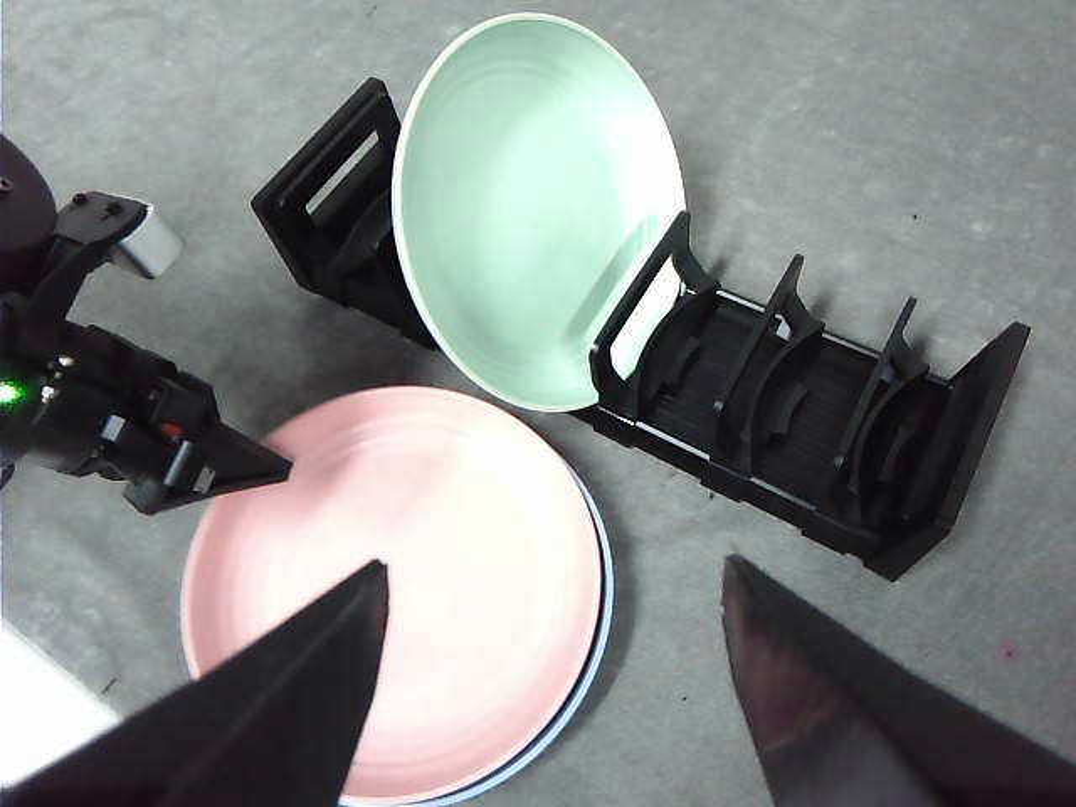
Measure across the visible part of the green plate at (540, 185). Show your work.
True size ≈ 18.6 cm
Opposite edges: (454, 359), (600, 39)
Size in pixels = √((600 - 454)² + (359 - 39)²) = 352 px
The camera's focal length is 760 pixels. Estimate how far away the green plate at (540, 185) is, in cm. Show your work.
Distance = focal length · true size / size in pixels = 760 · 18.6 / 352 = 40.2 cm
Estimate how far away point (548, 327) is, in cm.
42.6
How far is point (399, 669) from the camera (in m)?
0.381
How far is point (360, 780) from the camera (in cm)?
34.6
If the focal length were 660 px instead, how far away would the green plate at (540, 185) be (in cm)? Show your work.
Distance = focal length · true size / size in pixels = 660 · 18.6 / 352 = 34.9 cm
